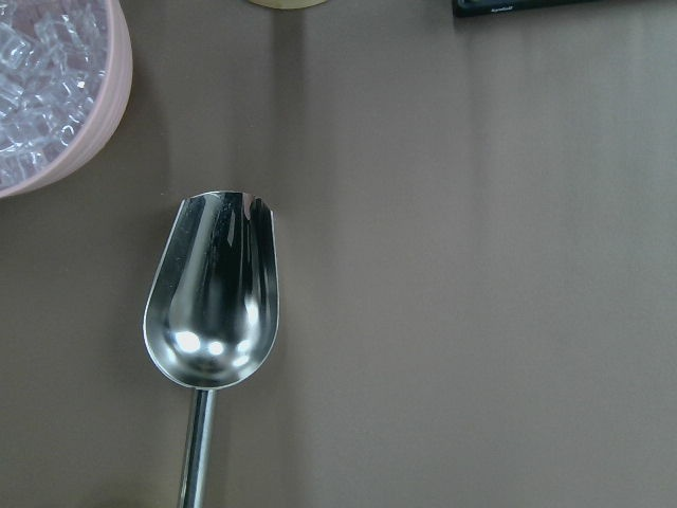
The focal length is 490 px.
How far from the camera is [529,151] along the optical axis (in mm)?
376

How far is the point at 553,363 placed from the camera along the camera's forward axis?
38.2 centimetres

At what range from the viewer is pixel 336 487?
0.393 meters

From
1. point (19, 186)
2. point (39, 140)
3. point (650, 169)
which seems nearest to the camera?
point (19, 186)

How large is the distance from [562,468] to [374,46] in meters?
0.361

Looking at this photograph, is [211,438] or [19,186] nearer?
[19,186]

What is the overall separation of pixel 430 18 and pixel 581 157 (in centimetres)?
15.7

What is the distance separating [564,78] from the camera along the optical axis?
1.222 ft

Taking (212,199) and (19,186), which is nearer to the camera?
(19,186)

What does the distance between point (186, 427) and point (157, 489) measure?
5.8cm

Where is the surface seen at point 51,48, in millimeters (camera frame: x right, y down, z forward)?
(-207, -147, 349)

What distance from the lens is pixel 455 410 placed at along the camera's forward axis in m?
0.387

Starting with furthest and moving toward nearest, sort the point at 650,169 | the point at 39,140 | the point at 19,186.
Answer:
the point at 650,169, the point at 39,140, the point at 19,186

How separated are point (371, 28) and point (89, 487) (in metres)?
0.433

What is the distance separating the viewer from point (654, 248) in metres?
0.375

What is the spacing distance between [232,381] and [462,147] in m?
0.247

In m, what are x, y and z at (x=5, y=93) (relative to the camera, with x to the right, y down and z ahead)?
(-0.242, -0.115, 0.352)

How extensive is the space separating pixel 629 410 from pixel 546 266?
131 mm

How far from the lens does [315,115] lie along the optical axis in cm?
38.1

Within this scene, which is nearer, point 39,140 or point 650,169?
point 39,140

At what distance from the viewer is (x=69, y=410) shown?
0.399m

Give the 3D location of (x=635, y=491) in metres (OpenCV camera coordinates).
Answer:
(0.233, 0.189, 0.384)

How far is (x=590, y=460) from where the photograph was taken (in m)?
0.384
